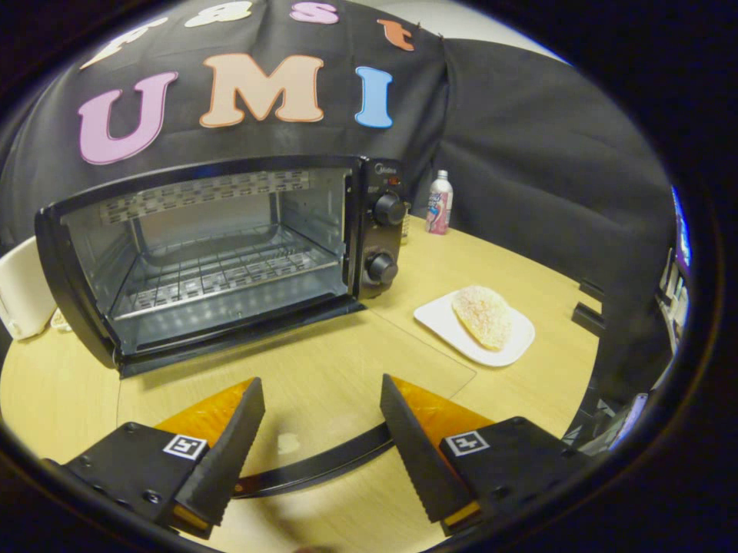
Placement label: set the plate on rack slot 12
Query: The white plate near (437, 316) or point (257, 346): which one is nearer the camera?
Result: point (257, 346)
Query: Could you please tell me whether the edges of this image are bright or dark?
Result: The outer edges and corners are dark, while the middle of the view is brightly lit.
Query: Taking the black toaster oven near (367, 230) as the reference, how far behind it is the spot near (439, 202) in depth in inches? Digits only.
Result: 14.8
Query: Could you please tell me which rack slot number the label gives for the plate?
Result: Slot 12
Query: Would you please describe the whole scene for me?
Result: A black toaster oven with its rack visible sits on a light wooden table, with a piece of bread-like food on a white plate to its right. Black fabric hangs behind it, decorated with colourful letters, and a bottle stands near the back. Two dark gripper jaws with orange inner parts reach in from the bottom.
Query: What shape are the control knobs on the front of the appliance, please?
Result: Round
